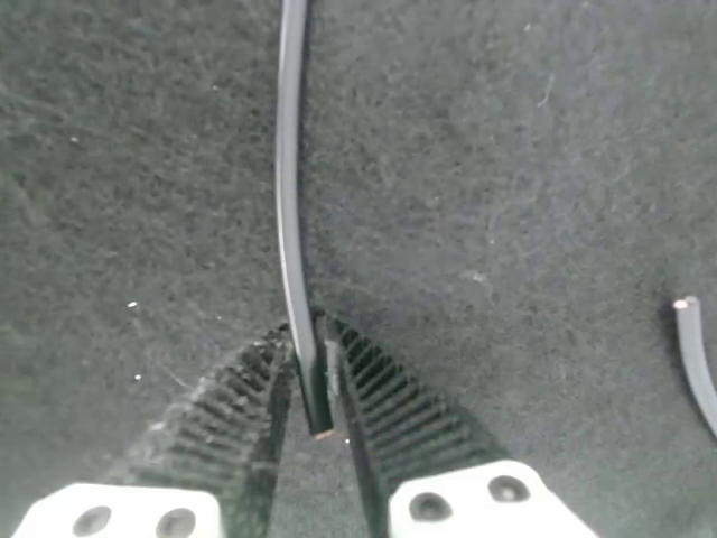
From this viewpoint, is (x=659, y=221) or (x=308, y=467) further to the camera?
(x=308, y=467)

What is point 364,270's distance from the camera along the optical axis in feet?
0.37

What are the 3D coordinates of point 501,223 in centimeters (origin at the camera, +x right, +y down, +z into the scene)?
(3.2, -0.8, 11.0)

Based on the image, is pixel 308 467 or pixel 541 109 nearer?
pixel 541 109

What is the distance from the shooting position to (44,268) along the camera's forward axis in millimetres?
111

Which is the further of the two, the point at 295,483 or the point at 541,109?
the point at 295,483

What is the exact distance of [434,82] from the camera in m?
0.10

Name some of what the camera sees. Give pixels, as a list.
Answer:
- thin black cable (286, 168)

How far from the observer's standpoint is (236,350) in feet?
0.39

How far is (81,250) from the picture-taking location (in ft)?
0.36

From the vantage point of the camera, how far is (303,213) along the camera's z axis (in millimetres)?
108

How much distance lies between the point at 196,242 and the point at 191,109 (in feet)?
0.09

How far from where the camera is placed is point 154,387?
124mm

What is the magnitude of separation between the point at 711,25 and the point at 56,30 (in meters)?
0.12

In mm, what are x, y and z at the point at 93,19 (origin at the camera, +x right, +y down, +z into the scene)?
(-47, -44, 93)

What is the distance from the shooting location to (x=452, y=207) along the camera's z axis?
10.8 centimetres

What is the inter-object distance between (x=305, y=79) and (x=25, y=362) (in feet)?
0.30

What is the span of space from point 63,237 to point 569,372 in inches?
4.73
